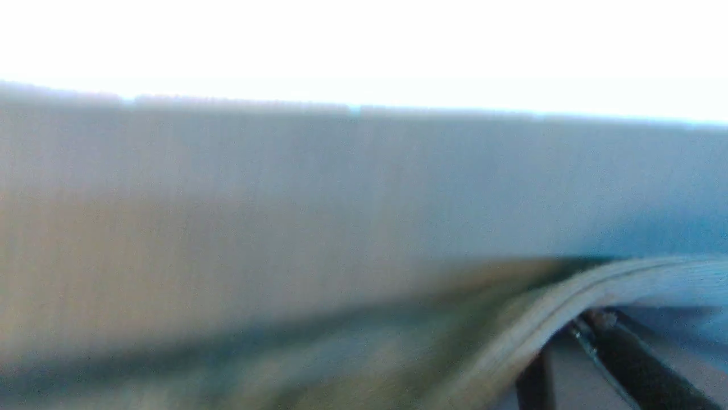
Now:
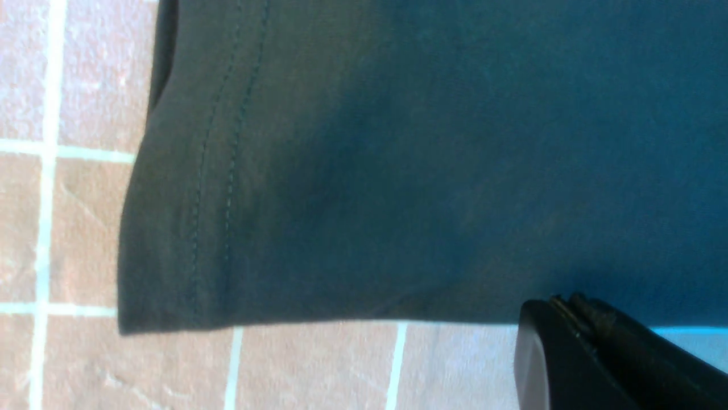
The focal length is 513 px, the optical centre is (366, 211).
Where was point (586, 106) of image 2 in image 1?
out of view
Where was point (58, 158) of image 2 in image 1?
out of view
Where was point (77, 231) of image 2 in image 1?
out of view
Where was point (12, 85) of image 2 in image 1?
out of view
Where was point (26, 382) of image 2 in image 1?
out of view
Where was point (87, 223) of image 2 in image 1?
out of view
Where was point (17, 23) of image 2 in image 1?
out of view
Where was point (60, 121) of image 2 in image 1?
out of view
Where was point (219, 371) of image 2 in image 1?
out of view
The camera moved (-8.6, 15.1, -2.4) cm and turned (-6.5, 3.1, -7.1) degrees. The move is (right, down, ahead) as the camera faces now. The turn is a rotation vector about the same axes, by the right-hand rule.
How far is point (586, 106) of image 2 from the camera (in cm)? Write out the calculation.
Same point in image 1: out of view, so can't triangulate
Estimated depth: about 12.9 cm
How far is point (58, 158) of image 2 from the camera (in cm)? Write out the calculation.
Same point in image 1: out of view, so can't triangulate
Estimated depth: about 12.2 cm
